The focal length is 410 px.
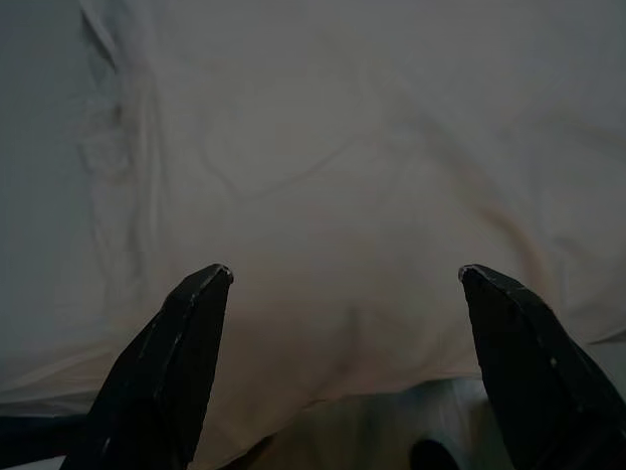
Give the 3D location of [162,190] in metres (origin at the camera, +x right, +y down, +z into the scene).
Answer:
(-0.099, -0.029, 0.270)

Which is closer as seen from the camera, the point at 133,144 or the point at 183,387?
the point at 183,387

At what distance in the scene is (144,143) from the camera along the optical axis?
0.296 meters

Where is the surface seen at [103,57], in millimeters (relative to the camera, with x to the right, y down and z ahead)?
(-195, -165, 380)

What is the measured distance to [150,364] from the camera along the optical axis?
7.2cm

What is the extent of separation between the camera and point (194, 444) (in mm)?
83

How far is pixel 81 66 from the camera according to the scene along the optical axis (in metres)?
0.384

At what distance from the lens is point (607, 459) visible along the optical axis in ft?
0.214

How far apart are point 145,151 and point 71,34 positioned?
0.214 m

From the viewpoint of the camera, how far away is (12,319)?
30.1cm

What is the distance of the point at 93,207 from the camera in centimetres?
31.5

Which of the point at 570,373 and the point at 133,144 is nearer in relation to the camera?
the point at 570,373

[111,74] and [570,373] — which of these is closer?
[570,373]

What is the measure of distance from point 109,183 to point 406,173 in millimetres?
234

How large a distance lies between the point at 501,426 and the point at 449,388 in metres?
0.655

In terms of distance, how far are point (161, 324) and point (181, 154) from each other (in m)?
0.209

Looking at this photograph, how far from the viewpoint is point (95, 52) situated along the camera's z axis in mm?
386

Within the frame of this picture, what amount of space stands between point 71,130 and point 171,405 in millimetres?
356

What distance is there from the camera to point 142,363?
0.072m

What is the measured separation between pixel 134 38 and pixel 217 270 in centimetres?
32.9

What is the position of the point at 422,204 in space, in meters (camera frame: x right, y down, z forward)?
(0.057, -0.016, 0.213)
